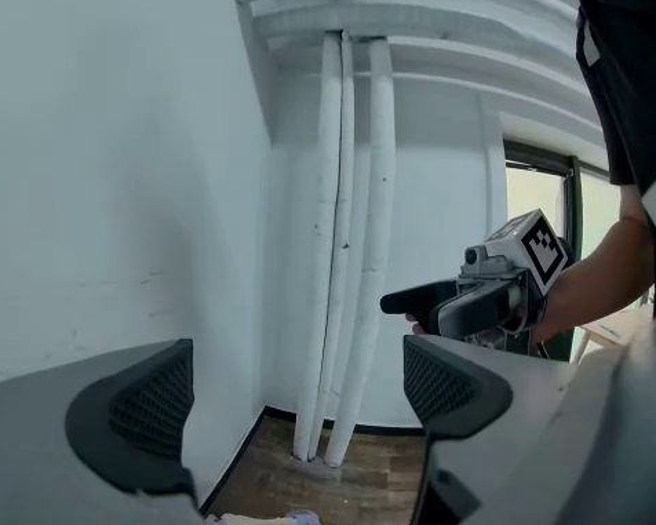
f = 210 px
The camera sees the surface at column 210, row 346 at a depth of 56.0 cm.
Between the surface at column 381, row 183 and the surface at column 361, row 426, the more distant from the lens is the surface at column 361, row 426.
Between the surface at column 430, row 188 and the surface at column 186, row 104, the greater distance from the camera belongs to the surface at column 430, row 188.
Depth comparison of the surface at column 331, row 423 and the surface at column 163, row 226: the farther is the surface at column 331, row 423.
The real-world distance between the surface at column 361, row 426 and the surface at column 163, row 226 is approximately 126.6 cm.
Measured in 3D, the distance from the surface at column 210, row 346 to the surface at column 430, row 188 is 101.4 cm.
